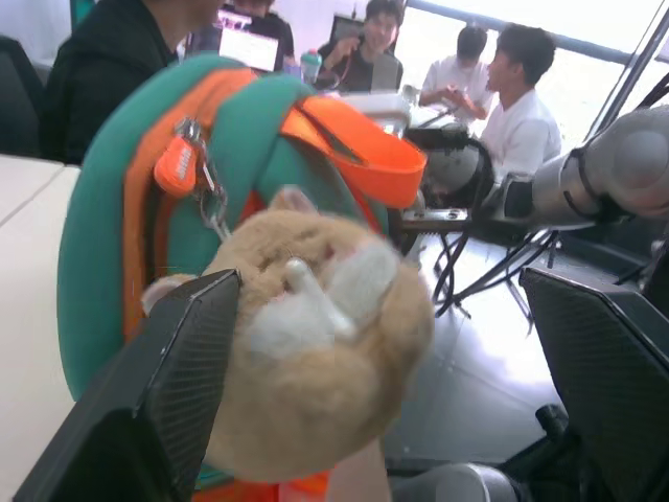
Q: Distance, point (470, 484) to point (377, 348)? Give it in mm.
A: 360 mm.
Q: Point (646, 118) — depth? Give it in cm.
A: 27 cm.
